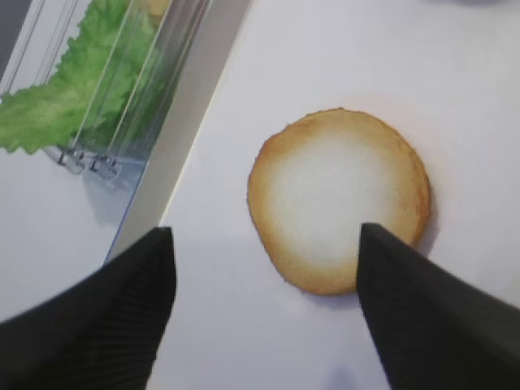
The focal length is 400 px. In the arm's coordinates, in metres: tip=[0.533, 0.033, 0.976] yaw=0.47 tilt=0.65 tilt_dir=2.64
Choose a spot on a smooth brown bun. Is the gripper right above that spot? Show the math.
Smooth brown bun: pixel (338, 171)
Going straight down, the gripper lands at: (321, 256)
Offset right in the picture: about 0.010 m
Offset up in the picture: about 0.040 m
Picture right, in the arm's axes = (cos(yaw), sin(yaw)) = (cos(0.47), sin(0.47)) = (0.892, 0.453)
Picture up, in the arm's axes = (-sin(yaw), cos(yaw)) = (-0.453, 0.892)
Move = offset right * picture right + offset up * picture up = 0.010 * (0.892, 0.453) + 0.040 * (-0.453, 0.892) = (-0.009, 0.040) m
Goal = tip + move = (0.533, 0.033) + (-0.009, 0.040) = (0.524, 0.073) m
Length of the move = sqrt((-0.009)^2 + 0.040^2) = 0.041 m
Lined up (within 0.02 m)? 0.041 >= 0.02, so no
